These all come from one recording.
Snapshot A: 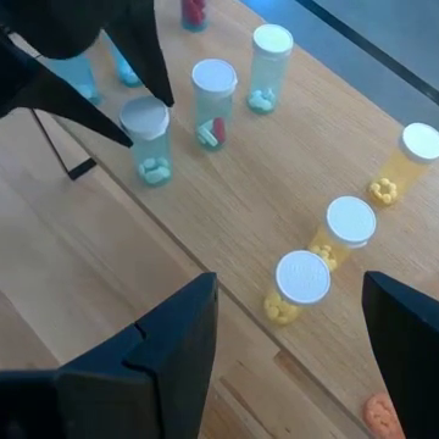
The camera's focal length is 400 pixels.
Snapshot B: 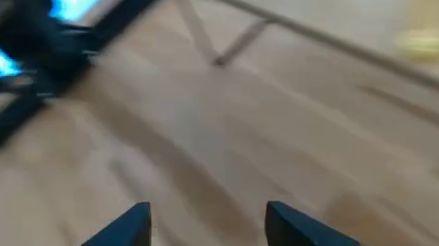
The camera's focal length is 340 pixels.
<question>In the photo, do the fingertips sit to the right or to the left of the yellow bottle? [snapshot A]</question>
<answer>left</answer>
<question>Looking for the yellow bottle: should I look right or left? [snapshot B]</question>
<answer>right</answer>
